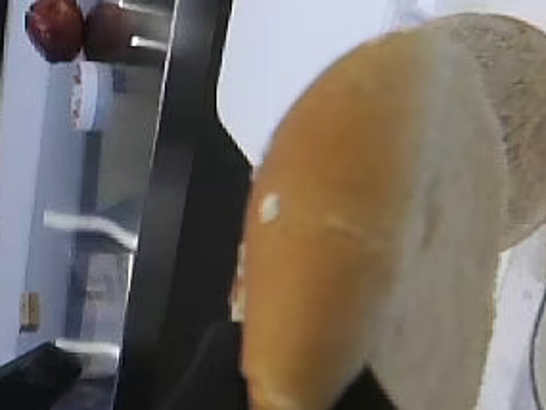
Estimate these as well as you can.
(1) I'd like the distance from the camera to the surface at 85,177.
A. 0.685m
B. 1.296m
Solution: B. 1.296m
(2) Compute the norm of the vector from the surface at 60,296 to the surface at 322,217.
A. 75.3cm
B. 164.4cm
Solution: B. 164.4cm
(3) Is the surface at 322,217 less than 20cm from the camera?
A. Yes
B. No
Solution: A. Yes
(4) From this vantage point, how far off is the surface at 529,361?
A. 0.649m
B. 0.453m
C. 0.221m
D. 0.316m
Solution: D. 0.316m
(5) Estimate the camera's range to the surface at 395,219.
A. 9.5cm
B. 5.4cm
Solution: A. 9.5cm
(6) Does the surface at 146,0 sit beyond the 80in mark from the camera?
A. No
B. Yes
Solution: A. No
